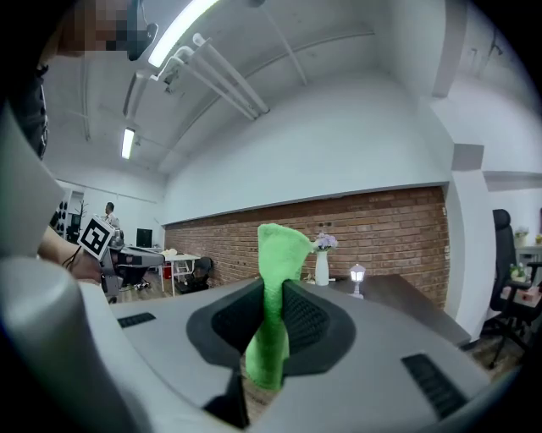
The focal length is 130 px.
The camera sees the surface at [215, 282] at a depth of 6 feet.
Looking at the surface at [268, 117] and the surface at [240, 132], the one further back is the surface at [240, 132].
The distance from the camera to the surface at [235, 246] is 5 feet.
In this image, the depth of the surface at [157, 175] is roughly 11 feet.
